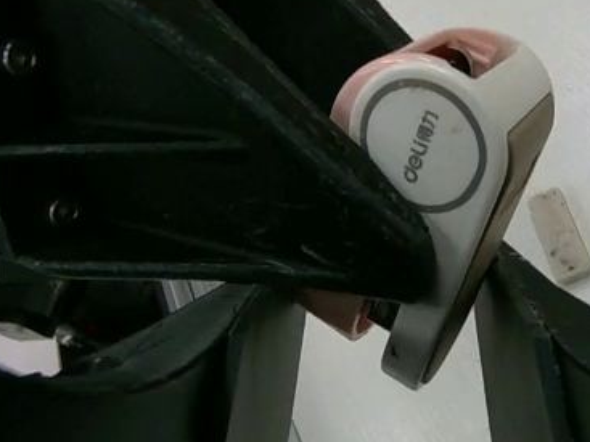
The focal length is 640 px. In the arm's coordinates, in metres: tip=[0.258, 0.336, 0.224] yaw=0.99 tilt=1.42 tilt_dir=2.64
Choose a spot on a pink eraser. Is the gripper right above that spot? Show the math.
Pink eraser: at (439, 150)
Spot straight below the gripper: (388, 248)
Offset right in the image: about 0.036 m
Offset up in the image: about -0.012 m, after correcting for the viewing angle (in raw pixels, the point is above the landing spot)
Image right, in the arm's axes = (cos(yaw), sin(yaw)) = (cos(0.99), sin(0.99)) = (0.549, 0.836)
Image up, in the arm's axes = (-sin(yaw), cos(yaw)) = (-0.836, 0.549)
Move = offset right * image right + offset up * image up = 0.036 * (0.549, 0.836) + (-0.012) * (-0.836, 0.549) = (0.030, 0.024) m
New position = tip + move = (0.258, 0.336) + (0.030, 0.024) = (0.288, 0.360) m
Length of the move = sqrt(0.030^2 + 0.024^2) = 0.038 m
Lined up (within 0.02 m)? 0.038 >= 0.02, so no
